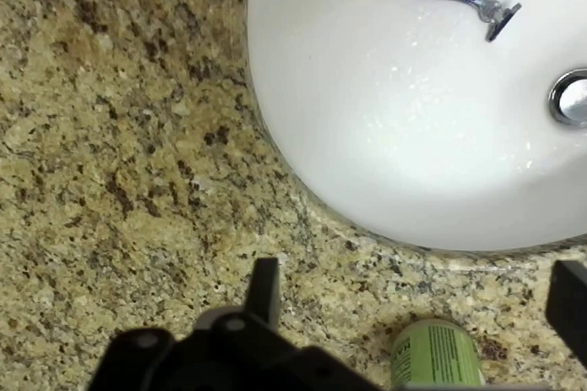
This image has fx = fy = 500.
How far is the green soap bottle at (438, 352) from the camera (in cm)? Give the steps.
True size ≈ 6.2 cm
Edge pixels: (391, 353), (477, 352)
Size in the image = √((477 − 391)² + (353 − 352)²) = 86 px
Distance = focal length × true size / size in the image = 500 × 6.2 / 86 = 36.0 cm
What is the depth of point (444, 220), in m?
0.439
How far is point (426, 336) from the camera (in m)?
0.363
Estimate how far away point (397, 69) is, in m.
0.448
